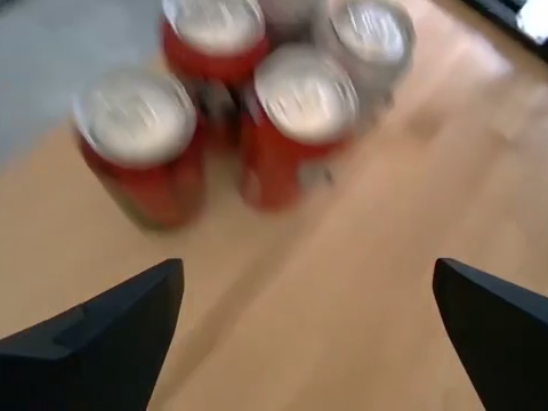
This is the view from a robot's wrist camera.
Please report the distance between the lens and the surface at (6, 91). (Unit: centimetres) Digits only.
130.1
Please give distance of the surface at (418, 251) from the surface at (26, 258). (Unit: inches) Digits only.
16.7
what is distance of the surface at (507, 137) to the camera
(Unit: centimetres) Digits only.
56.1
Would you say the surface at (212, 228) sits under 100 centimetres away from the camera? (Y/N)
Y
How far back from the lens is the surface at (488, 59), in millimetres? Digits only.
608
